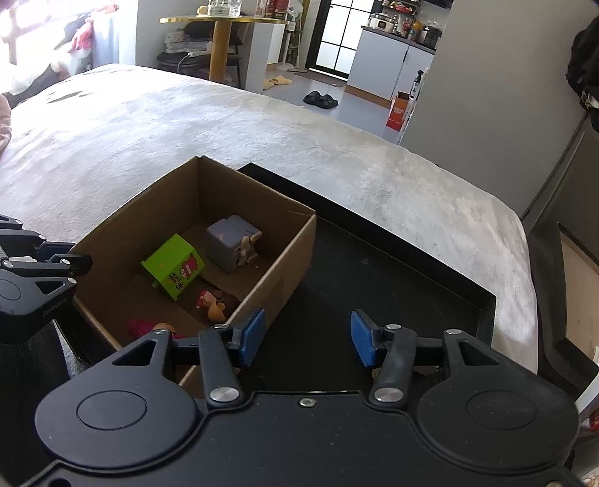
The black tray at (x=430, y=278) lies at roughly 13.0 in from the camera.
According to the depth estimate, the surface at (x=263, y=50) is 58.5 in from the camera.
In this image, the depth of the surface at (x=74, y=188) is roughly 12.6 in.
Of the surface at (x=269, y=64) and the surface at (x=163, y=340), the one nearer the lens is the surface at (x=163, y=340).
